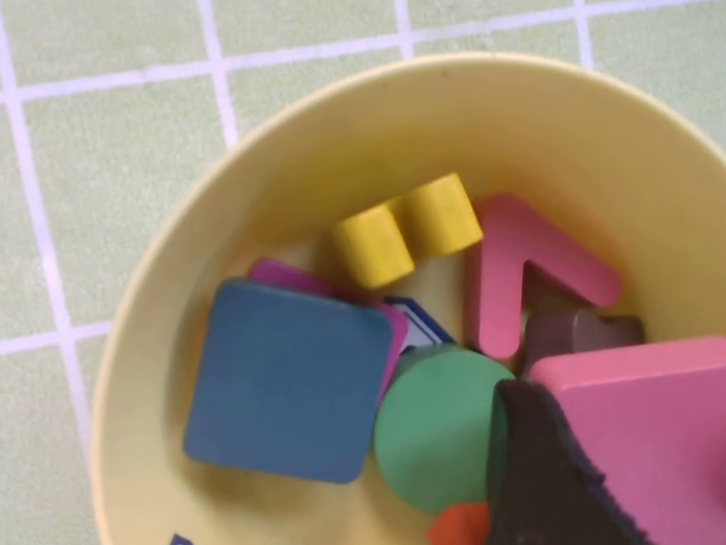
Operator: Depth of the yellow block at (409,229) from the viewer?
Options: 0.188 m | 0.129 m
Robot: 0.129 m
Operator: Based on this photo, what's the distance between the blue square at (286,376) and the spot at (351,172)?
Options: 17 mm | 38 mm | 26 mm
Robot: 38 mm
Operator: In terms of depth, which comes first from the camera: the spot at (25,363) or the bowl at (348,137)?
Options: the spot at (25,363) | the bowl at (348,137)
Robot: the bowl at (348,137)
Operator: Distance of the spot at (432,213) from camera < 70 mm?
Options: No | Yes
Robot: No
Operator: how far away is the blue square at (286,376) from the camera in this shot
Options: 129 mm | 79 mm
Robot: 129 mm
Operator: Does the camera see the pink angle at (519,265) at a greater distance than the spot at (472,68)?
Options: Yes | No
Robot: Yes
